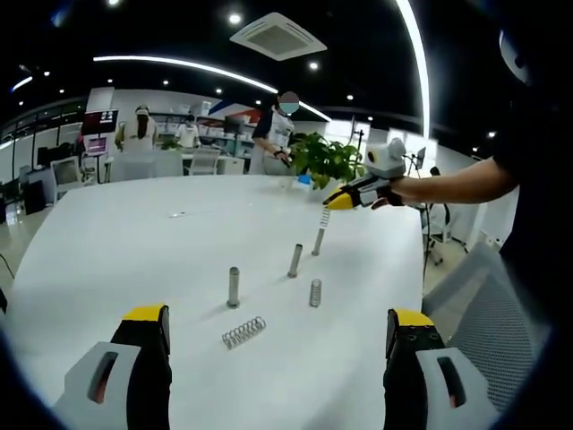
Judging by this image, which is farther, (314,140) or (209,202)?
(314,140)

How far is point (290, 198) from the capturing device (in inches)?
33.69

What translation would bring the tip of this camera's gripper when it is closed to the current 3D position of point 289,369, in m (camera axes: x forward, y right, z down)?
(0.034, 0.004, 0.090)

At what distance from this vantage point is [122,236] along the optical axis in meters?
0.298

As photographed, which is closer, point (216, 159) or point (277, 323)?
point (277, 323)

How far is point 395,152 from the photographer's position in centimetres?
28.3

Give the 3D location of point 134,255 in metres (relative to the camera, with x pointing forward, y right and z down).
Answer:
(0.257, -0.261, 0.059)

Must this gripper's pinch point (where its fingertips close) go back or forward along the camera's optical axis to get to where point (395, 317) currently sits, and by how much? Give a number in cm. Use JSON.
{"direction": "back", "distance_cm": 3.1}

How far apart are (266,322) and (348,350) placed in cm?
10.6

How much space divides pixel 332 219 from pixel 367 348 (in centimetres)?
50.7

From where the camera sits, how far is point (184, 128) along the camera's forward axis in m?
3.360

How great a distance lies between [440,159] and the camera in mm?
3411

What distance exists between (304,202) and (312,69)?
392.8cm

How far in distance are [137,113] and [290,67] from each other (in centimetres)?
329.3

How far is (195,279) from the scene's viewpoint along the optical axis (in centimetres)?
25.4

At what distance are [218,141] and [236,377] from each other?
17.224 ft

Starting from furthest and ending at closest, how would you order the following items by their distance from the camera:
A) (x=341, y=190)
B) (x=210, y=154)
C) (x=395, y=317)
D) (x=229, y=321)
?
(x=210, y=154)
(x=341, y=190)
(x=229, y=321)
(x=395, y=317)

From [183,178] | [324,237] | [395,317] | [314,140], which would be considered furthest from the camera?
[183,178]

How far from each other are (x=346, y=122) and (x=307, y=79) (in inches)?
74.82

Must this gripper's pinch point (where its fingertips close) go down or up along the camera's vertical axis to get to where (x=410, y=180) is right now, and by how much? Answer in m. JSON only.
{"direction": "up", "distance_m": 0.140}

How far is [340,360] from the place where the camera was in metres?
0.162

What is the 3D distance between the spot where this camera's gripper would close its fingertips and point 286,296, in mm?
152

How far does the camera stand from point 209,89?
13.207 feet

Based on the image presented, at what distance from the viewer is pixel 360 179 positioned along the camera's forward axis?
372 millimetres

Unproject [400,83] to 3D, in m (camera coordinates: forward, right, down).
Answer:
(2.486, 2.382, -2.792)

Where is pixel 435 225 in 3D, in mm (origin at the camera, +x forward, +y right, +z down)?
(2238, 2373, 48)

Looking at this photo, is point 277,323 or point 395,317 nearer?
point 395,317
